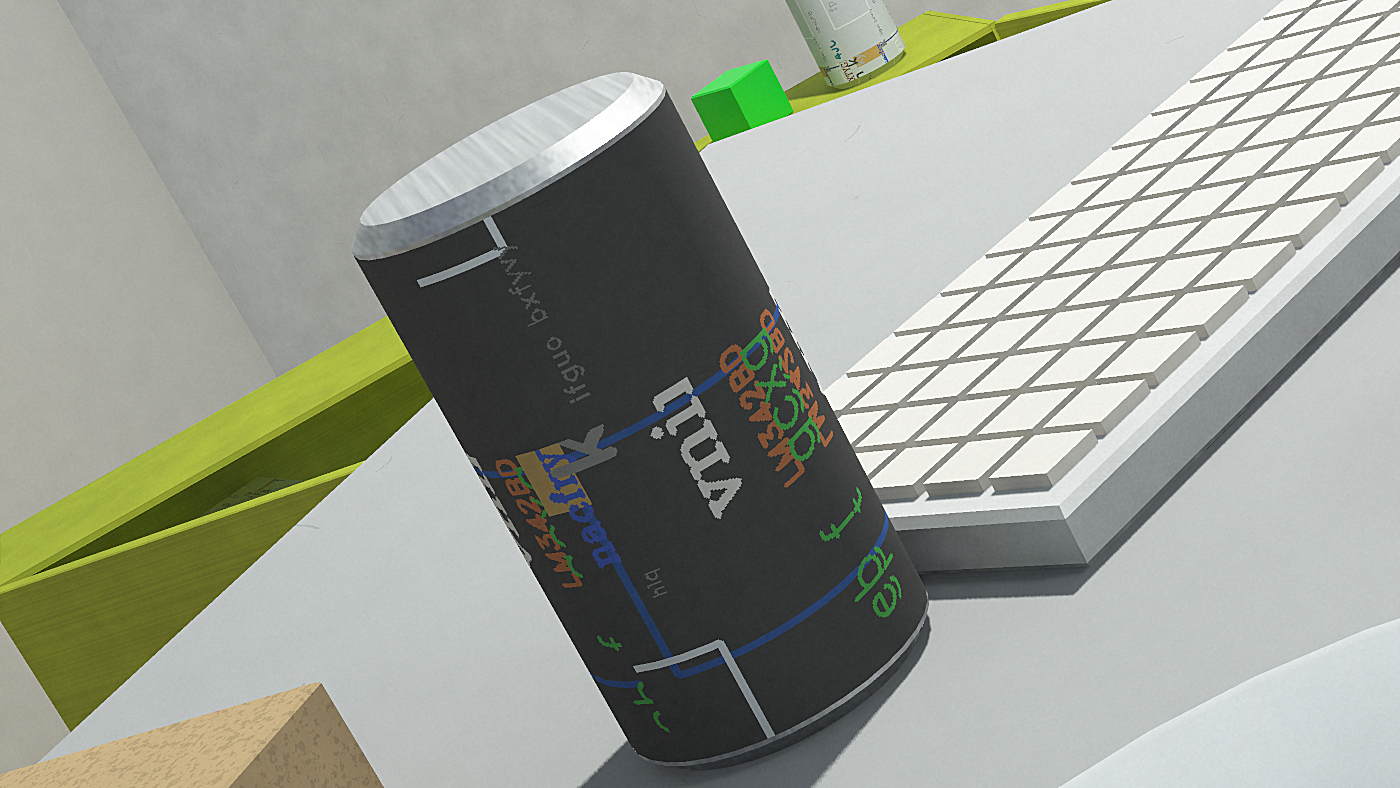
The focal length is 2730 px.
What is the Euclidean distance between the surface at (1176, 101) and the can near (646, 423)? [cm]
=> 27.9 centimeters.
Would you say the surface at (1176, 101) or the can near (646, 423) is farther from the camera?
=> The surface at (1176, 101).
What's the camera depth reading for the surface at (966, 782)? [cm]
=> 46.7 centimeters.
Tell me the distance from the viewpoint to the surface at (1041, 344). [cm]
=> 59.8 centimeters.
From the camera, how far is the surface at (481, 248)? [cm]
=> 48.2 centimeters.
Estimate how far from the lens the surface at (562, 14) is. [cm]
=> 367.3 centimeters.
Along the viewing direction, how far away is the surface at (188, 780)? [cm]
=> 54.3 centimeters.
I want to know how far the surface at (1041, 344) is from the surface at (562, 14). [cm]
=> 312.6 centimeters.
